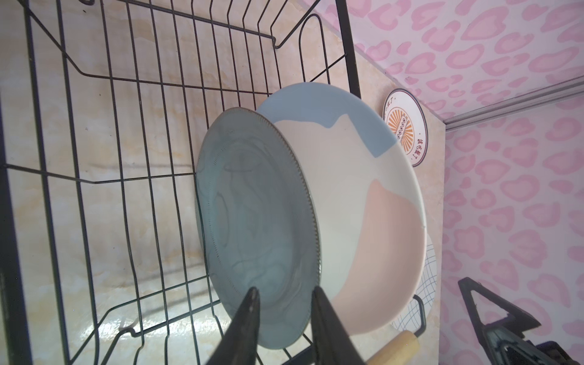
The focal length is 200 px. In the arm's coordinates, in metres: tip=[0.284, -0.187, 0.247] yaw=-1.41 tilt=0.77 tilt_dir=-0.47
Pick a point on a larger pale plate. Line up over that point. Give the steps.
Larger pale plate: pixel (347, 205)
Spot straight below the gripper: (200, 240)
Error right in the picture ≈ 0.093 m
Error up in the picture ≈ 0.043 m
Picture right, in the arm's axes = (cos(yaw), sin(yaw)) = (cos(-1.41), sin(-1.41)) = (0.160, -0.987)
Picture up, in the arm's axes = (-sin(yaw), cos(yaw)) = (0.987, 0.160)
Move = error right * picture right + error up * picture up = 0.093 * (0.160, -0.987) + 0.043 * (0.987, 0.160) = (0.057, -0.085) m
New position = tip + move = (0.284, -0.187) + (0.057, -0.085) = (0.341, -0.272) m
Length of the move = sqrt(0.057^2 + (-0.085)^2) = 0.102 m
Already lined up (within 0.02 m)? 0.102 >= 0.02, so no
